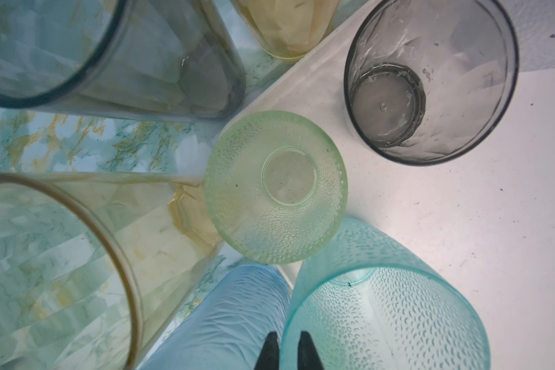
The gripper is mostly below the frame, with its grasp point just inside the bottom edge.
Would you need to slide right to line up with the tray located at (490,228)? Yes or no?
Answer:
Yes.
How much further along its pointing direction must the tool tip go to reach the level of the tray located at (490,228)?
Answer:
About 0.099 m.
